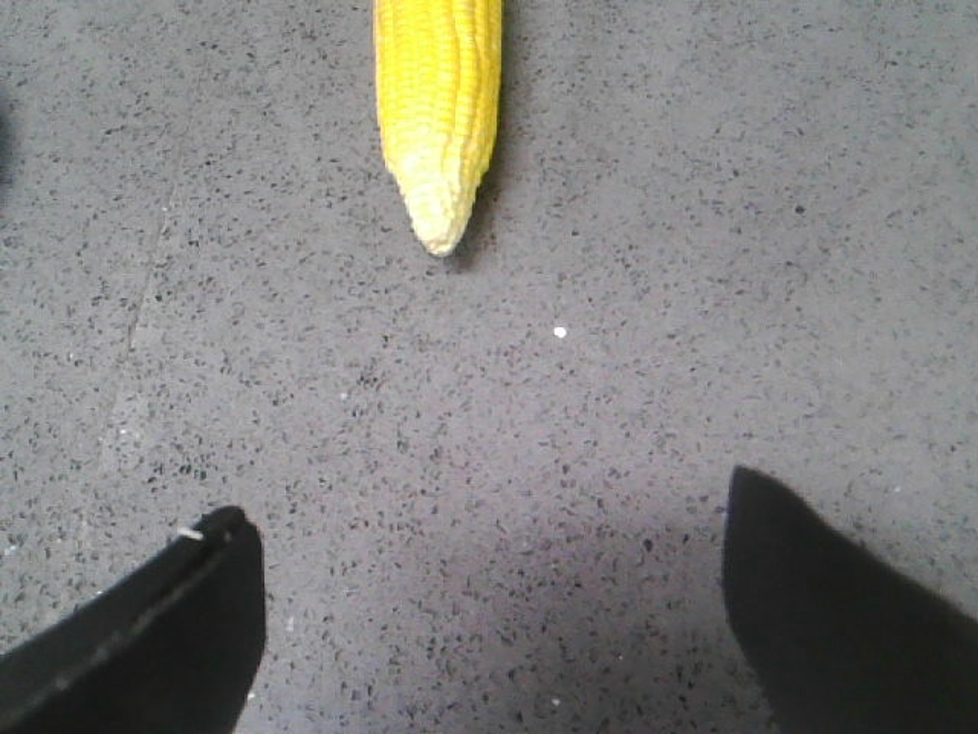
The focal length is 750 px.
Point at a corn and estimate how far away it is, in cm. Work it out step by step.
Pixel: (439, 46)
Edge pixels: (379, 127), (495, 127)
Size in pixels = 495 - 379 = 116 px
Physical size: about 4.1 cm
Distance from the camera = focal length * physical size / size in pixels = 750 * 4.1 / 116 = 26.5 cm
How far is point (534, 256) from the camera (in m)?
0.276
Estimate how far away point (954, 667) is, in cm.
6.9
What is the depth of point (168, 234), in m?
0.284
